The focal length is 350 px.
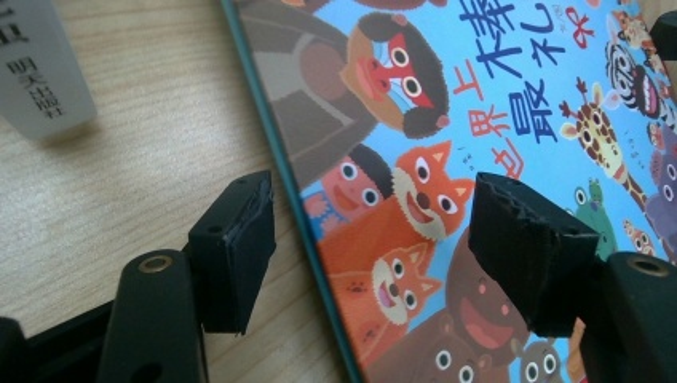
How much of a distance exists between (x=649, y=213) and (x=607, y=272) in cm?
16.2

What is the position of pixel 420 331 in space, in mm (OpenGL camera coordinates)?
(23, -39, -95)

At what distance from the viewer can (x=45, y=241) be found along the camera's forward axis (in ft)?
0.277

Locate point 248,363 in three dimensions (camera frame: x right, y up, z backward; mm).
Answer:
(-26, -49, -99)

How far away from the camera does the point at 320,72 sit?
9.8cm

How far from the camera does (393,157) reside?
4.00 inches

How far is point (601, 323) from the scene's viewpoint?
61 mm

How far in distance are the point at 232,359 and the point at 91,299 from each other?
40mm

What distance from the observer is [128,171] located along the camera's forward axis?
9.5cm

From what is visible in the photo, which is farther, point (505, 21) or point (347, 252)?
point (505, 21)

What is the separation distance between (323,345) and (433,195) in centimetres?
5.9

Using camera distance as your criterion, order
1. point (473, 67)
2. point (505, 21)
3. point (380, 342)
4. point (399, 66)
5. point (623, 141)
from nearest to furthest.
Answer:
1. point (380, 342)
2. point (399, 66)
3. point (473, 67)
4. point (505, 21)
5. point (623, 141)

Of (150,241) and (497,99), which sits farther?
(497,99)

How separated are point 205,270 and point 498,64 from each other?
5.39 inches

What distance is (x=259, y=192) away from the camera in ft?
0.266

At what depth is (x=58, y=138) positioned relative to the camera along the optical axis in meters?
0.090

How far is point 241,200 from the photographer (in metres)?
0.075
